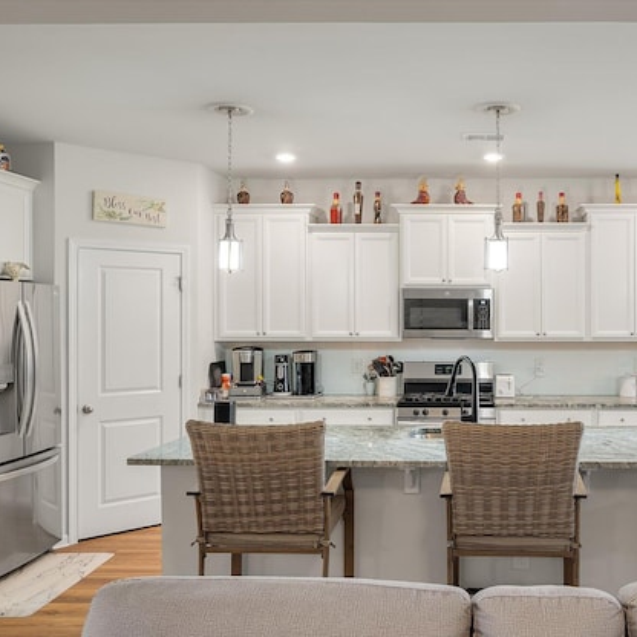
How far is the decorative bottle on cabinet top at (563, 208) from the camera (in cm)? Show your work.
Opposite edges: (563, 192), (562, 222)
Real size ≈ 22.9 cm
Size in pixels = √((563 - 562)² + (222 - 192)²) = 30 px
Focal length ≈ 790 px
Depth = focal length × real size / size in pixels = 790 × 22.9 / 30 = 603.0 cm
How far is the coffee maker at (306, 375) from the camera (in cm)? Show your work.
Opposite edges: (304, 349), (304, 395)
Real size ≈ 35.1 cm
Size in pixels = 395 - 349 = 46 px
Depth = focal length × real size / size in pixels = 790 × 35.1 / 46 = 602.8 cm
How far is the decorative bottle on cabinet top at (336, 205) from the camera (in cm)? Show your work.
Opposite edges: (335, 191), (335, 224)
Real size ≈ 24.8 cm
Size in pixels = 224 - 191 = 33 px
Depth = focal length × real size / size in pixels = 790 × 24.8 / 33 = 593.7 cm
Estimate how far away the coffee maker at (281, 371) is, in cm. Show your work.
Opposite edges: (282, 354), (281, 394)
Real size ≈ 30.4 cm
Size in pixels = √((282 - 281)² + (394 - 354)²) = 40 px
Depth = focal length × real size / size in pixels = 790 × 30.4 / 40 = 600.4 cm
